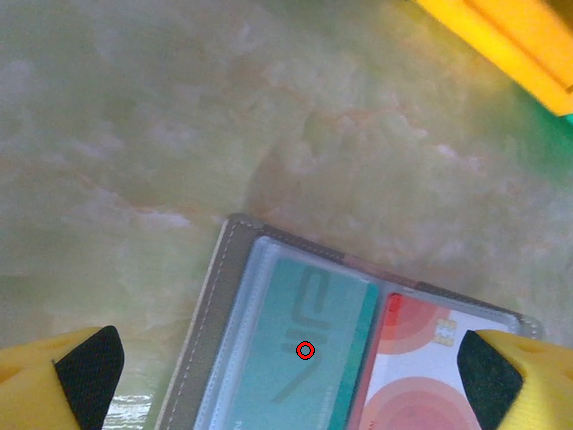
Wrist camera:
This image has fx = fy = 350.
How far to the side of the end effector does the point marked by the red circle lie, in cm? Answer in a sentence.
I'd say 0.6cm right.
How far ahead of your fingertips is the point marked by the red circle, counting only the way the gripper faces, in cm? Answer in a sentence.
I'd say 3.1cm.
